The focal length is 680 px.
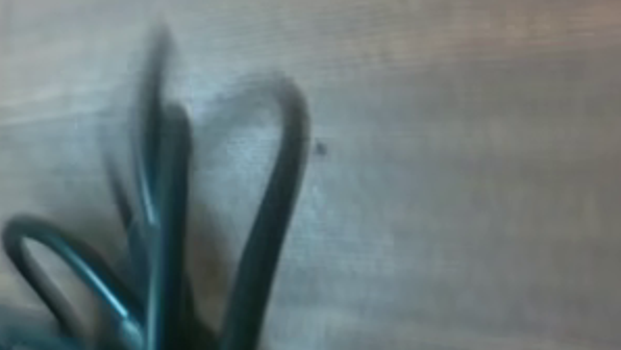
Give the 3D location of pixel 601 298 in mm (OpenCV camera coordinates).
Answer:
(74, 32, 191)

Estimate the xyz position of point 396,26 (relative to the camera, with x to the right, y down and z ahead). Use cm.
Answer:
(2.8, -5.0, 23.7)

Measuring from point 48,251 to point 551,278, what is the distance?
0.208 meters

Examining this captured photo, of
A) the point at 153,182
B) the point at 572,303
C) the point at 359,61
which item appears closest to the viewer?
the point at 572,303

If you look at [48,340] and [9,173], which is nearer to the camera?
[48,340]

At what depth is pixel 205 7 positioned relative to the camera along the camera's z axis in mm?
281

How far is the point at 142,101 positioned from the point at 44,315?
106 millimetres

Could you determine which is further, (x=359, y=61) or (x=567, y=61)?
(x=359, y=61)

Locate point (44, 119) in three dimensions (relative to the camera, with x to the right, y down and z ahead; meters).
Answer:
(-0.131, -0.027, 0.316)

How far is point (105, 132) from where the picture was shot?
293 mm

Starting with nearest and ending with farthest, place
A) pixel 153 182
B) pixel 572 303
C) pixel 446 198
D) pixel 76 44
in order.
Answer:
1. pixel 572 303
2. pixel 446 198
3. pixel 153 182
4. pixel 76 44

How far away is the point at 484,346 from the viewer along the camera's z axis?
0.659ft

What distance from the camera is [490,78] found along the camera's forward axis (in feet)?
0.715

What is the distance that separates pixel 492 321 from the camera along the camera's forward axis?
202 millimetres

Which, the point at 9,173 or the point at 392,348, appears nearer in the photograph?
the point at 392,348

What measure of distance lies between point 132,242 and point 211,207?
0.138 feet

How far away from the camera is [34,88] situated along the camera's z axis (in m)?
0.327

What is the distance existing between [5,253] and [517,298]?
0.232 metres

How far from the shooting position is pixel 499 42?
21.9 centimetres

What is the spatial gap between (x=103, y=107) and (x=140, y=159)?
3.8cm

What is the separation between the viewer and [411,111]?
22.7 centimetres

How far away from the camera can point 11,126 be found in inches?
12.95
